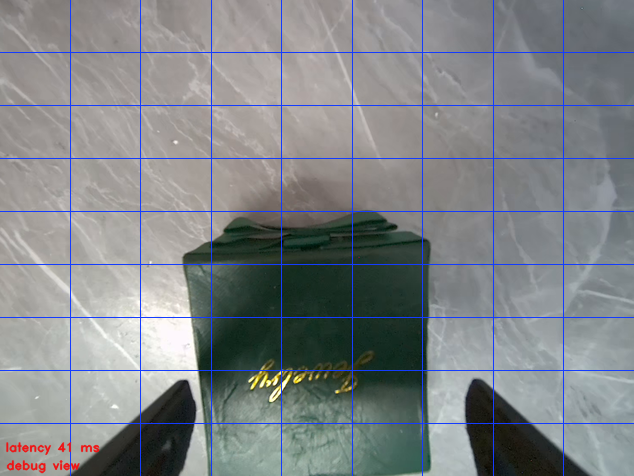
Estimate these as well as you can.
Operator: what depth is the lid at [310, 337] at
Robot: 3.8 in
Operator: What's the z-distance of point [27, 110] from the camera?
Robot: 4.9 in
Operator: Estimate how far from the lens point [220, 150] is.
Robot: 5.0 in
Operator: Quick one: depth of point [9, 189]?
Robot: 5.1 in
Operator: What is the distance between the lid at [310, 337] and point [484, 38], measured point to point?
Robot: 5.4 in
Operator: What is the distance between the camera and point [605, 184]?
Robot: 5.1 in
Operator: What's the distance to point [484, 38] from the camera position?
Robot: 4.7 in
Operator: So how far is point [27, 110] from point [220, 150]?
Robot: 3.2 in
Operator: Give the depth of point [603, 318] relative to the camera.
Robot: 5.5 in
